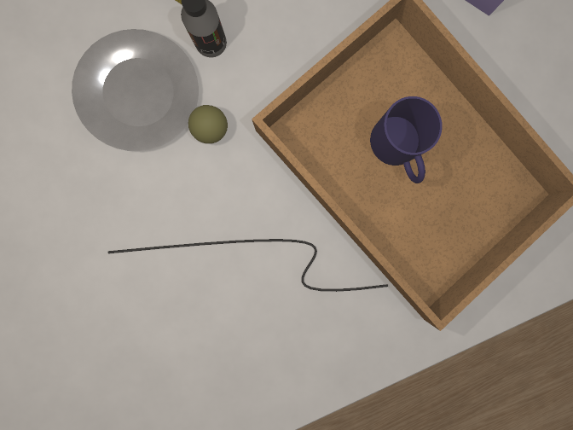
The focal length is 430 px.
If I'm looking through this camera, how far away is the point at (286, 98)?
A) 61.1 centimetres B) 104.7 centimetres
A
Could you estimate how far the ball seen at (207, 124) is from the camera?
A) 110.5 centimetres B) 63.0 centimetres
B
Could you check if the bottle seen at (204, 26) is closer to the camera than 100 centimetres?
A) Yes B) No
A
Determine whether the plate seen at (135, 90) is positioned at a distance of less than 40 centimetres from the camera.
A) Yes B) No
B
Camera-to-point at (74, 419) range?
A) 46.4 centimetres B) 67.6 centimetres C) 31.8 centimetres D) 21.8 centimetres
B
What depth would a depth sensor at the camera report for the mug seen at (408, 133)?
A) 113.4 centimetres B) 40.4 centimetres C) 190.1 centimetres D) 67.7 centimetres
D
